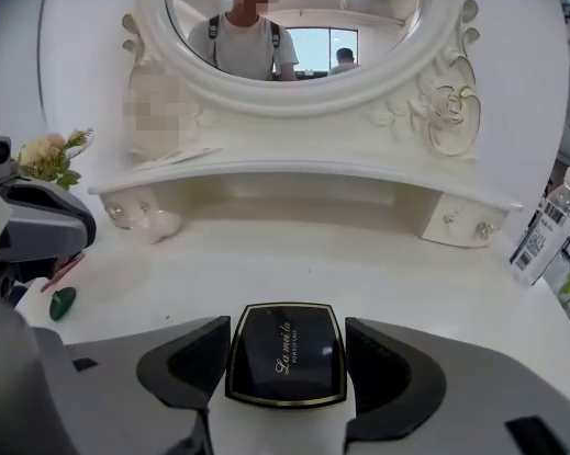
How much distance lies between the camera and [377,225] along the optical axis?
0.219 meters

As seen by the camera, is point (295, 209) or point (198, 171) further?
point (295, 209)

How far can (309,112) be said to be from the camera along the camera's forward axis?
0.698 ft

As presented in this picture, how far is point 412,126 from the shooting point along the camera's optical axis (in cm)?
20.1

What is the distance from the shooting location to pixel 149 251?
189 millimetres

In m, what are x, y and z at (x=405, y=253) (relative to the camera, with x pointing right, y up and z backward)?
(0.144, -0.030, -0.170)

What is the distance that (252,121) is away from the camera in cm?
23.5

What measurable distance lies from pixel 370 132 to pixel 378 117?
25 millimetres

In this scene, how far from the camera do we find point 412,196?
8.24 inches

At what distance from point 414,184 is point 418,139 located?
142 millimetres

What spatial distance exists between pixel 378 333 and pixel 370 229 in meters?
0.169

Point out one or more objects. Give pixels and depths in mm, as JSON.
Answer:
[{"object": "black compact", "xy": [285, 370], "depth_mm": 77}]

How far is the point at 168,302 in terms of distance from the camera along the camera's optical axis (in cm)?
13.1

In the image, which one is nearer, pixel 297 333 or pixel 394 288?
pixel 297 333

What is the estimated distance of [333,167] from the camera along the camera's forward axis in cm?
15.6

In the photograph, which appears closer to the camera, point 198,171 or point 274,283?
point 274,283

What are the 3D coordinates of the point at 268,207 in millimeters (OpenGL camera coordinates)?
(-27, 32, -268)

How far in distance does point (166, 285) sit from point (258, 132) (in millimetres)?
246
